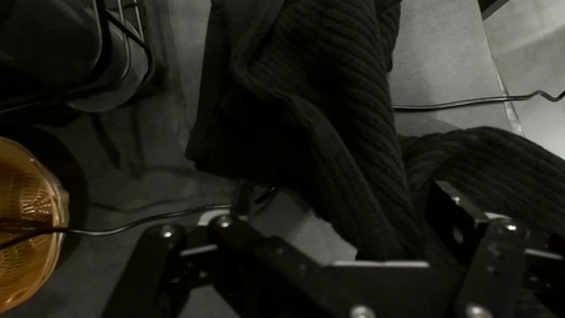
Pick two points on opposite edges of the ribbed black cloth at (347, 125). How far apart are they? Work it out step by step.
True size: about 26.0 cm
Edges: (198, 111), (536, 144)
Size in the image = sqrt((536 - 198)^2 + (144 - 111)^2) = 340 px
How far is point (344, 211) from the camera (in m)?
0.149
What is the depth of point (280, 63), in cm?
24.1
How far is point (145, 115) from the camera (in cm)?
31.9
